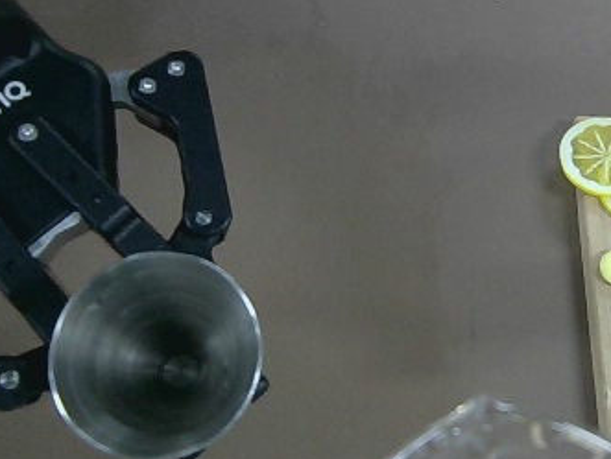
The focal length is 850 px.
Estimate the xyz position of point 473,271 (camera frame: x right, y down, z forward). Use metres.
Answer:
(0.102, 0.026, 0.514)

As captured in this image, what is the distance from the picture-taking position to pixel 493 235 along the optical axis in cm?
52.4

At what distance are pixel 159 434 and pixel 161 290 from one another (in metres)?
0.039

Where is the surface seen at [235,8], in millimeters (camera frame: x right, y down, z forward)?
(-50, -159, 615)

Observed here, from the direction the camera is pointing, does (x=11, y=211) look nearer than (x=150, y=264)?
No

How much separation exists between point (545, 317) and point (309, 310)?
5.50 inches

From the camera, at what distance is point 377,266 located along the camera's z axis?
52.0cm

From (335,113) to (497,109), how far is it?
11.0cm

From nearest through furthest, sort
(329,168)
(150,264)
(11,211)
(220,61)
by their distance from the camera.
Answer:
(150,264), (11,211), (329,168), (220,61)

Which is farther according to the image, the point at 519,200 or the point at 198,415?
the point at 519,200

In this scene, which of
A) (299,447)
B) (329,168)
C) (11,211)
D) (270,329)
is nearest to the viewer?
(11,211)

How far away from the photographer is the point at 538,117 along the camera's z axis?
1.835 ft

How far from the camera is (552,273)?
0.510m

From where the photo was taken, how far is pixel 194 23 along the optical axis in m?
0.610

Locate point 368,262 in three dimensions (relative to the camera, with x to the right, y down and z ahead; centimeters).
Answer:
(3.8, 2.0, 52.1)

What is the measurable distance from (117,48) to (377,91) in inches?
7.19

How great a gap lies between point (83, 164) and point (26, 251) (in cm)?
3.0

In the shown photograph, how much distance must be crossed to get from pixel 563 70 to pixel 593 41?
0.036 meters

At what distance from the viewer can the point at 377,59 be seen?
0.588 m

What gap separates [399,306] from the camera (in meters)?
0.508

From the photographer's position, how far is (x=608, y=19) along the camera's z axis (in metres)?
0.592

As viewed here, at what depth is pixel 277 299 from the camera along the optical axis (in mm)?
516

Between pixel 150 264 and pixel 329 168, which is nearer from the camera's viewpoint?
pixel 150 264
